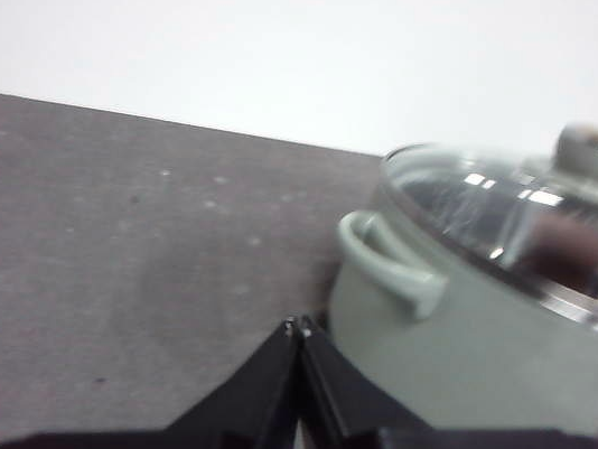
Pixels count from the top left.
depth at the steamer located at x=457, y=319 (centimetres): 25.1
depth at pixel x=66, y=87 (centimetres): 71.7
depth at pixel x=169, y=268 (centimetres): 42.2
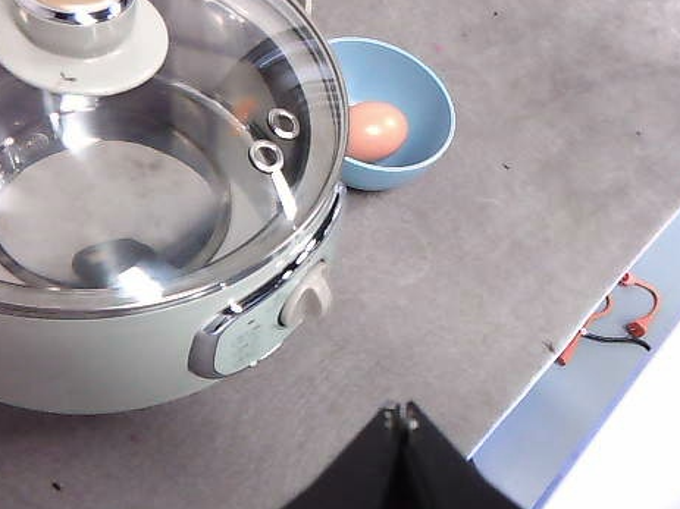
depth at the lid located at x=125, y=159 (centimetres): 41.4
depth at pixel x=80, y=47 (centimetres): 28.0
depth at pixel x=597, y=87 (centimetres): 61.2
